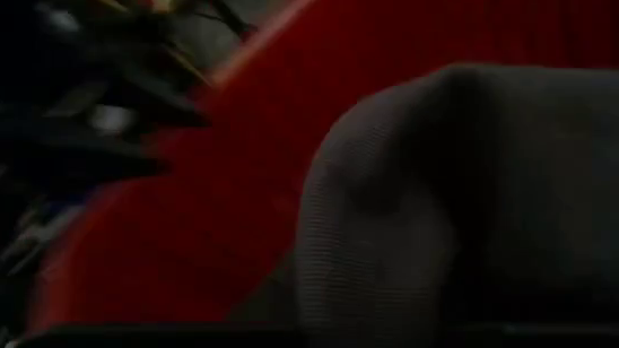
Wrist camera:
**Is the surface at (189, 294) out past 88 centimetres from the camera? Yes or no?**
No

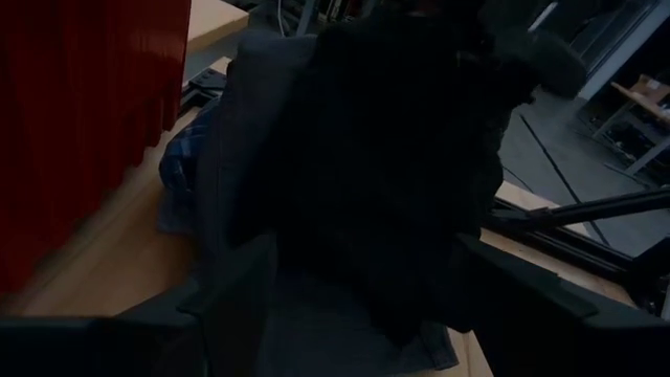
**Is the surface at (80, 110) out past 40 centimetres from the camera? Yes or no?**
No

